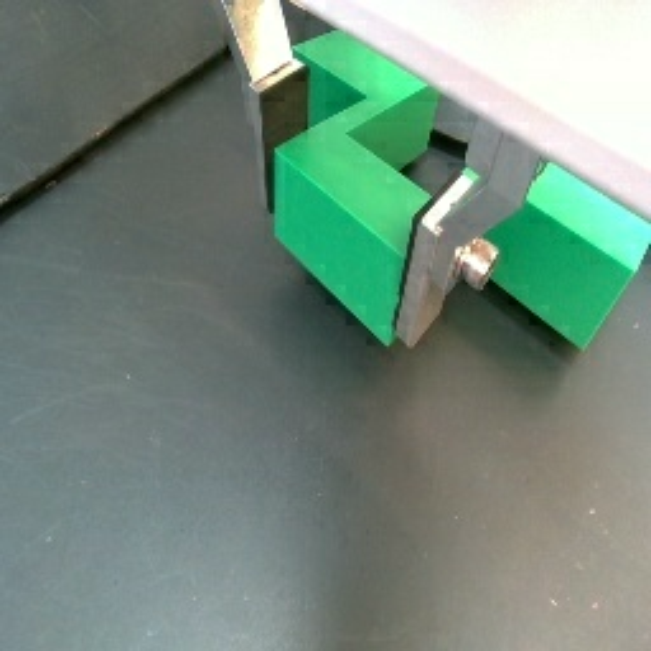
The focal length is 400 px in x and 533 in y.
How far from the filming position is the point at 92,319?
16.2 cm

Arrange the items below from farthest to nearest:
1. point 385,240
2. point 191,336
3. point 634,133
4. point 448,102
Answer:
point 448,102, point 191,336, point 385,240, point 634,133

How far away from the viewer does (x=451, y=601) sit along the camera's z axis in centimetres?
11.4

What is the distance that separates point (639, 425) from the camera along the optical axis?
5.55 inches

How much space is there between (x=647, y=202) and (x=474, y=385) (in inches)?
3.72

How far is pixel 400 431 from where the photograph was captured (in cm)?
14.0

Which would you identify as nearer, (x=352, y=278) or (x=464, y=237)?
(x=464, y=237)

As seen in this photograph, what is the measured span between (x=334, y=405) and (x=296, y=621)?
0.177 feet

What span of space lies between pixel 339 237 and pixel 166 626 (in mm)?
105

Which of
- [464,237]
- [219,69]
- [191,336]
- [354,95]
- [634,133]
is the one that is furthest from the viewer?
[219,69]

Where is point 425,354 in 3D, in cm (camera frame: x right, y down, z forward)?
(4.2, 0.8, 15.5)

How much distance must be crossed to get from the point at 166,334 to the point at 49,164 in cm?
10.7

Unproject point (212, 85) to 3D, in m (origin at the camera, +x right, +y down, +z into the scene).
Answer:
(-0.068, -0.118, 0.256)

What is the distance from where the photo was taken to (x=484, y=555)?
120 millimetres

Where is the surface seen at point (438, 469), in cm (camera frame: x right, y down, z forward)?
(4.0, 3.5, 13.3)

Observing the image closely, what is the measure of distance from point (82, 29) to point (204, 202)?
101 mm

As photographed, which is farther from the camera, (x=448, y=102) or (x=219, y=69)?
(x=219, y=69)

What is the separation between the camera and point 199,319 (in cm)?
16.3

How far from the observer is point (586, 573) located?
0.385 feet

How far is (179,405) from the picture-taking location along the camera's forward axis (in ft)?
0.471

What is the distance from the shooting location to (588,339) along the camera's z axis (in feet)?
0.501

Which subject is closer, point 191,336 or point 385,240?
point 385,240

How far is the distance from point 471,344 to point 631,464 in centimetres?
5.9
